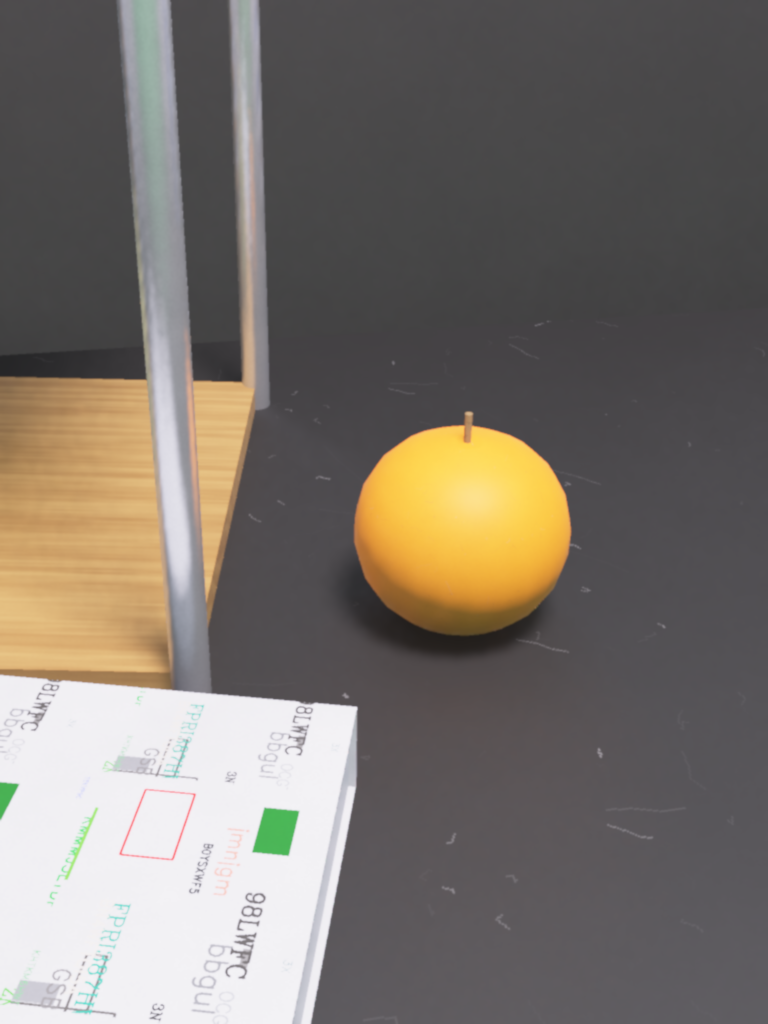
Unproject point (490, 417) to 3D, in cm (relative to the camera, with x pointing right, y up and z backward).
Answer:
(4.9, 4.3, -58.8)

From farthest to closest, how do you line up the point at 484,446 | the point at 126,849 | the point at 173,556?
the point at 484,446 > the point at 173,556 > the point at 126,849

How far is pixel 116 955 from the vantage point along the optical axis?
0.283m

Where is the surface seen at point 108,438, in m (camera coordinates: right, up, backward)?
(-0.116, 0.031, -0.538)

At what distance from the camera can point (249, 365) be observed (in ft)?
1.897

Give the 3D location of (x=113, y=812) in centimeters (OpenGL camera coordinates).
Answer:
(-6.8, -7.6, -32.2)

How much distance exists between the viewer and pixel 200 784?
33.1cm

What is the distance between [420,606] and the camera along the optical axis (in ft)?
1.357

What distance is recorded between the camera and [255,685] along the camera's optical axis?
1.360ft

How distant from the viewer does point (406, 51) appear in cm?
83.8

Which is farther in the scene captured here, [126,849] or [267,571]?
[267,571]

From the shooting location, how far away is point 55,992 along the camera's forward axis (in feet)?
0.901

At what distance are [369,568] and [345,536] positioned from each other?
0.244 ft

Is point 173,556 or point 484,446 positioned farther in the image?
point 484,446

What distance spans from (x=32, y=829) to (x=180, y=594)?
87 millimetres

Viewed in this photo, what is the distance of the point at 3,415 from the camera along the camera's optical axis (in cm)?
55.5

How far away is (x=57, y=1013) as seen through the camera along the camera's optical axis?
270mm

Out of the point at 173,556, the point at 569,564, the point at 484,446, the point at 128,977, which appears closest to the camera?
the point at 128,977

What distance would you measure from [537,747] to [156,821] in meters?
0.127

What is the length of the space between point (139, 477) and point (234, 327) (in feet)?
1.370

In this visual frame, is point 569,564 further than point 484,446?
Yes

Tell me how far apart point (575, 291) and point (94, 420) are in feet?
1.631

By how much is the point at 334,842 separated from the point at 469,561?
10.0cm
